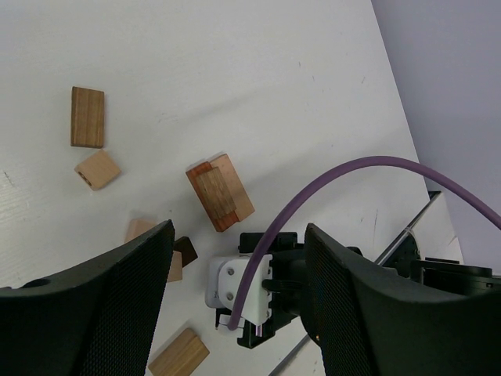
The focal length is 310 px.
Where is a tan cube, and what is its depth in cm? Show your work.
Location: (98, 170)
Edges: (84, 181), (111, 159)
Size in the image = √((111 - 84)² + (181 - 159)²) = 35 px
Real size ≈ 3.3 cm
Depth = focal length × real size / size in the image = 310 × 3.3 / 35 = 29.2 cm
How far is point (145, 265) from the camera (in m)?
0.11
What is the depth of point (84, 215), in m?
0.32
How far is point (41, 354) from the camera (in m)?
0.06
